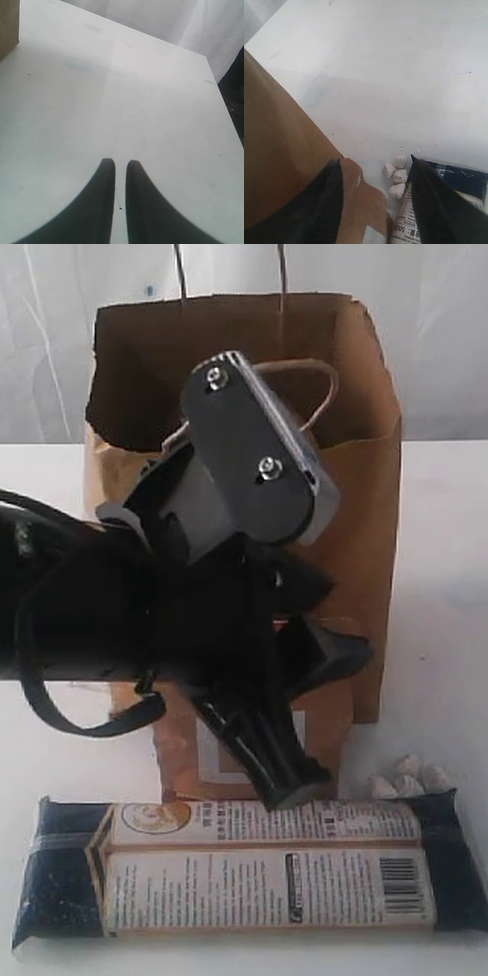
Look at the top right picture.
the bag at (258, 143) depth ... 0.145 meters
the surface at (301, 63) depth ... 0.535 meters
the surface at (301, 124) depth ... 0.193 meters
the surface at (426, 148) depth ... 0.346 meters
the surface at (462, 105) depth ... 0.369 meters
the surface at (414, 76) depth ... 0.427 meters
